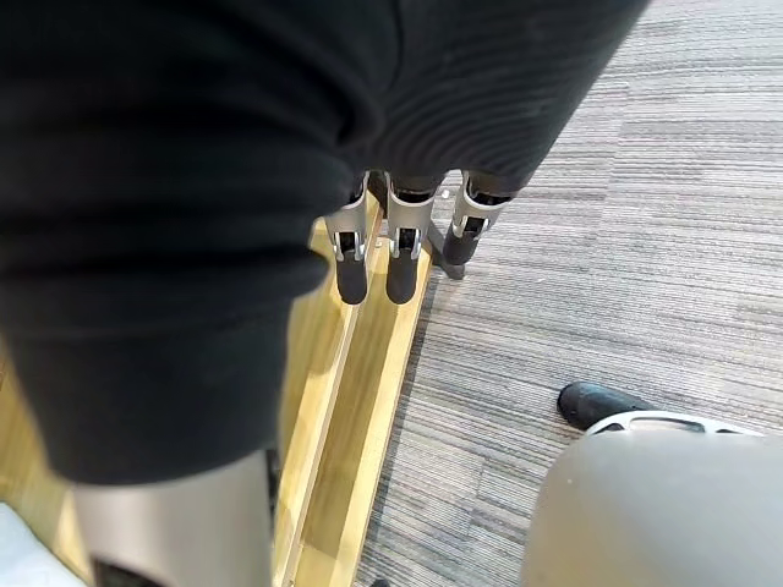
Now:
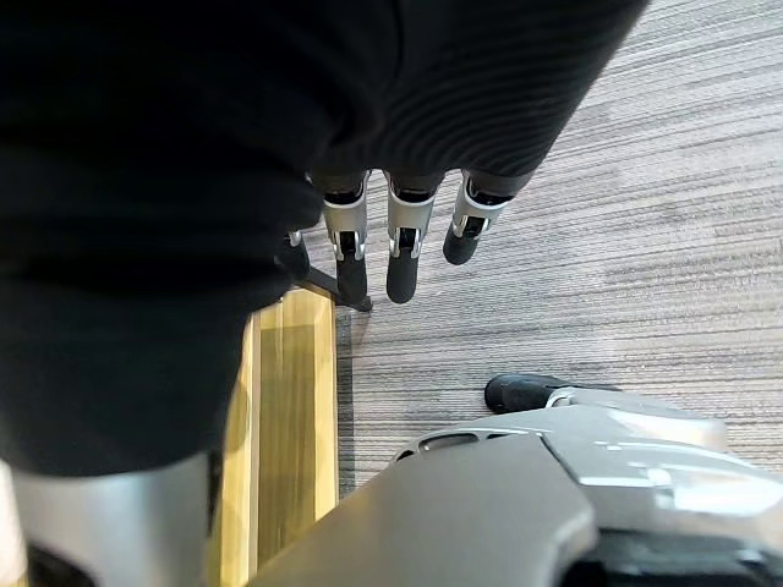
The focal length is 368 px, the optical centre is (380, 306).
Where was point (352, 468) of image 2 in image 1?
[401, 426]
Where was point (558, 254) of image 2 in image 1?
[689, 273]
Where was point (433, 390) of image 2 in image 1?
[504, 376]
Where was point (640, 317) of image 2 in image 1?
[761, 364]
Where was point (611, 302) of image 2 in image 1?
[732, 339]
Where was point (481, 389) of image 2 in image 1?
[556, 390]
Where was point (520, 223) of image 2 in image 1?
[654, 229]
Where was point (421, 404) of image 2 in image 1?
[487, 386]
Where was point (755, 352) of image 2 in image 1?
out of view
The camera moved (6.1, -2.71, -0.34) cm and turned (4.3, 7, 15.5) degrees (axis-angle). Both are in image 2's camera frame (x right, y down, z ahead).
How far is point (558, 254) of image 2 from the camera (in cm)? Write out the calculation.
Match in image 1: (689, 273)
Lens distortion: small
Without the rotation = (689, 273) rotated by (-4.3, -7, -15.5) degrees = (603, 234)
Disparity in x = 603 - 558 = 45 px
Pixels from centre = 603 - 380 = 223 px
Depth = (focal length * move right - pixels from centre * move ahead) / disparity = (368 * 6.1 - 223 * (-0.34)) / 45 = (2244.8 - (-75.82)) / 45 = 2320.62 / 45 = 51.6 cm
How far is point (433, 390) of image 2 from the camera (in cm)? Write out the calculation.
Match in image 1: (504, 376)
Lens distortion: small
Without the rotation = (504, 376) rotated by (-4.3, -7, -15.5) degrees = (475, 373)
Disparity in x = 475 - 433 = 42 px
Pixels from centre = 475 - 380 = 95 px
Depth = (focal length * move right - pixels from centre * move ahead) / disparity = (368 * 6.1 - 95 * (-0.34)) / 42 = (2244.8 - (-32.3)) / 42 = 2277.1 / 42 = 54.2 cm
